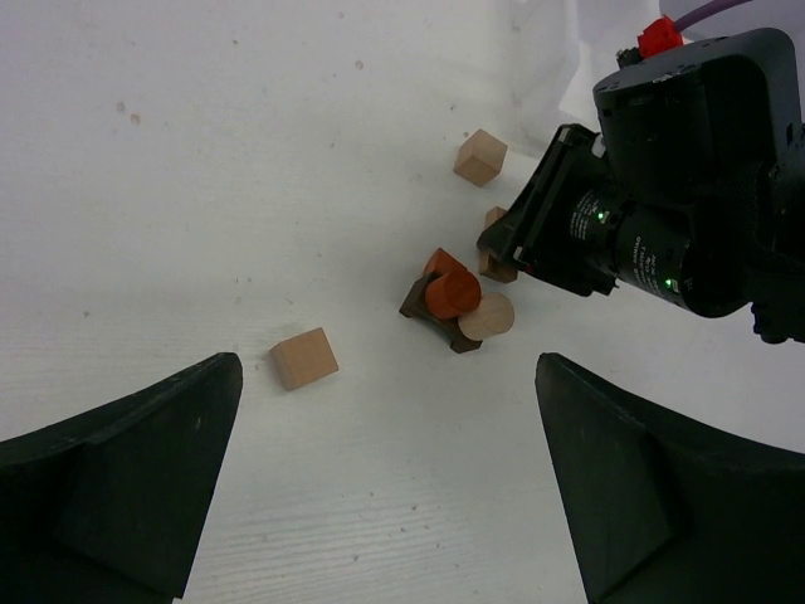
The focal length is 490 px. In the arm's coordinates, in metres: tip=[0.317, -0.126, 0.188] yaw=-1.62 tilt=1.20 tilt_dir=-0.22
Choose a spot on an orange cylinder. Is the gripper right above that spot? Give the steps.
Orange cylinder: pixel (454, 295)
Going straight down, the gripper lands at: (275, 431)
Gap right in the image ≈ 0.103 m
Gap up in the image ≈ 0.090 m
Image right, in the arm's axes = (cos(yaw), sin(yaw)) = (cos(-1.62), sin(-1.62)) = (-0.049, -0.999)
Image up, in the arm's axes = (-sin(yaw), cos(yaw)) = (0.999, -0.049)
Move = gap right × image right + gap up × image up = 0.103 × (-0.049, -0.999) + 0.090 × (0.999, -0.049) = (0.085, -0.107) m
New position = tip + move = (0.317, -0.126) + (0.085, -0.107) = (0.402, -0.233) m
Length of the move = √(0.085² + (-0.107)²) = 0.137 m
Lined up (within 0.02 m)? 0.137 ≥ 0.02, so no
